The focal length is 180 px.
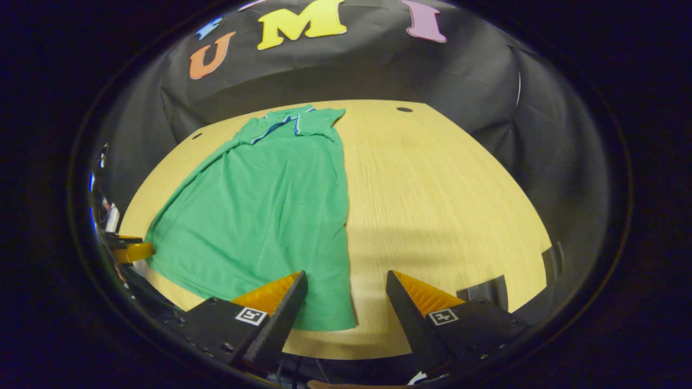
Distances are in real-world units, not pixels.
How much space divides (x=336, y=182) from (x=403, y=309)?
201mm

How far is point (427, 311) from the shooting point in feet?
0.236

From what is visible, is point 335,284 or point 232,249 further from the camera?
point 232,249

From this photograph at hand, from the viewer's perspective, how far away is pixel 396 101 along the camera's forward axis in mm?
568

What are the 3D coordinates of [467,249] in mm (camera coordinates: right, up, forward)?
(145, -69, 165)

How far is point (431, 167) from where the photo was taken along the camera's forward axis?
269 millimetres

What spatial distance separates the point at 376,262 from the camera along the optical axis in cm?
16.5

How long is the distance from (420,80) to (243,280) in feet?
2.619

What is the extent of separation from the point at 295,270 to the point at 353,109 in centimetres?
52.6

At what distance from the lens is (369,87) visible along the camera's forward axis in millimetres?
524

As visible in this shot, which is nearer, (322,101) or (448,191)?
(448,191)

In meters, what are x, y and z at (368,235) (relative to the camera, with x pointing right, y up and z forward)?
(0.023, -0.046, 0.188)

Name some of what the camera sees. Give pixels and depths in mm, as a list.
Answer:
- table [443, 194]: 225 mm

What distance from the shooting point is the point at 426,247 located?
0.173m

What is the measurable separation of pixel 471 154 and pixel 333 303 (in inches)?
15.91

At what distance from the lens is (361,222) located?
0.201m

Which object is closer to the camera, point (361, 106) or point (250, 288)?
point (250, 288)

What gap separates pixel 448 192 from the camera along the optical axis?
0.747ft
